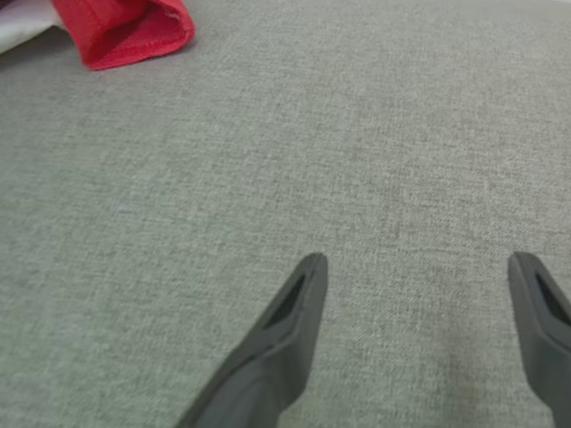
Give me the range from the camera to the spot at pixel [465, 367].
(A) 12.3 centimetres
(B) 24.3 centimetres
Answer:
A
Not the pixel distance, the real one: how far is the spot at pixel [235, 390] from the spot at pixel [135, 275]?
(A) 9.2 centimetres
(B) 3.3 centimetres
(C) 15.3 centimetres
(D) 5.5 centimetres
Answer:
A
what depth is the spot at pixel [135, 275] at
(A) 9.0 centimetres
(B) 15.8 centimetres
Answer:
B
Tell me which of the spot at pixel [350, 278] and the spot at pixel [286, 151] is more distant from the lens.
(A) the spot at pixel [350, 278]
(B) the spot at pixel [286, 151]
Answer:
B
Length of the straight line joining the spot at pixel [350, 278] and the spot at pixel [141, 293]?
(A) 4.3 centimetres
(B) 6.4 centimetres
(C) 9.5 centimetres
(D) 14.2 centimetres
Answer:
B
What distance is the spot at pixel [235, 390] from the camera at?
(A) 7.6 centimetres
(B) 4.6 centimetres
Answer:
A
